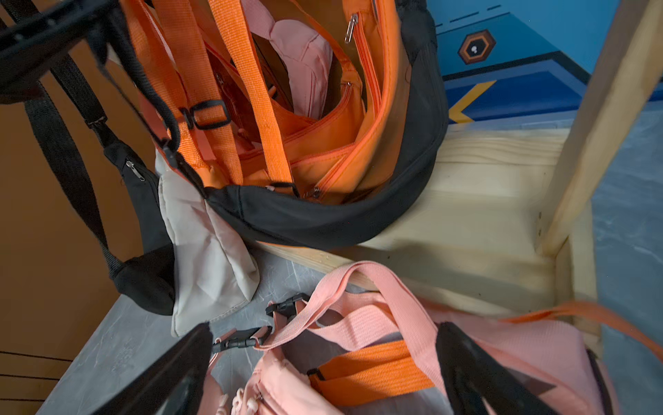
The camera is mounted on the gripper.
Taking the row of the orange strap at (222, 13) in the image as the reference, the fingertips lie below it.
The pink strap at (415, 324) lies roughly 6.3 inches from the fingertips.
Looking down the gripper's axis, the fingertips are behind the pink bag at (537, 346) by 1.7 inches.
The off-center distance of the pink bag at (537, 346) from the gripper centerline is 5.9 inches right.
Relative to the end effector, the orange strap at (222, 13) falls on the left.
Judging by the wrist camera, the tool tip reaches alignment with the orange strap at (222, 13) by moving up.
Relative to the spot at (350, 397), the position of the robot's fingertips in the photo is higher.
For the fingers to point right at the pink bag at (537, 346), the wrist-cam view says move down.
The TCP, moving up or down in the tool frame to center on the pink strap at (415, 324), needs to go 4.2 inches down.
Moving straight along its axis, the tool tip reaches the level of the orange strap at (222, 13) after 6.0 inches.
